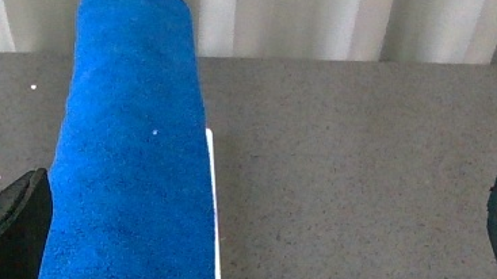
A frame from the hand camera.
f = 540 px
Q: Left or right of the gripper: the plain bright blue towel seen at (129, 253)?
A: left
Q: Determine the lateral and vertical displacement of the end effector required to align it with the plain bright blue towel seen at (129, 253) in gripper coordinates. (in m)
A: left 0.051m and down 0.139m
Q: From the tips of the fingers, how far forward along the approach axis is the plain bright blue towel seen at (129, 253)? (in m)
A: 0.111m
